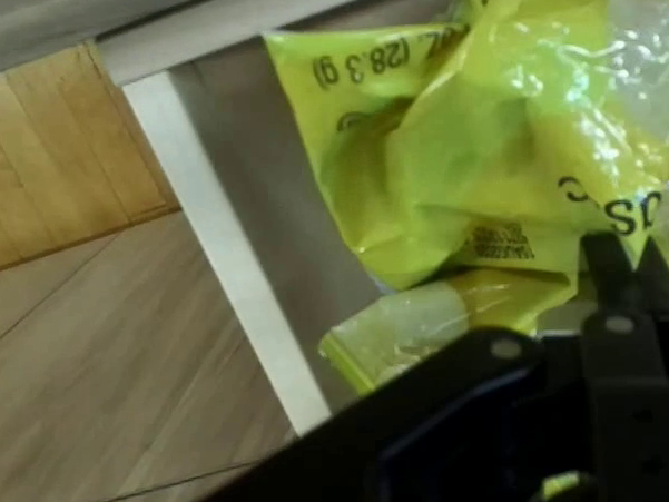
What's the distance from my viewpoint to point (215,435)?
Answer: Approximately 47.3 cm.
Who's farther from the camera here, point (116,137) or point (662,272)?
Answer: Point (116,137).
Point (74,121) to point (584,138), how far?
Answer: Approximately 109.3 cm.
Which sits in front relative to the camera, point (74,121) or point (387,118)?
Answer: Point (387,118).
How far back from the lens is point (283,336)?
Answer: Approximately 23.7 cm.
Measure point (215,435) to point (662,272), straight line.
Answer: Approximately 36.7 cm.
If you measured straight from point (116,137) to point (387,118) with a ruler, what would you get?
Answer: Approximately 103.6 cm.
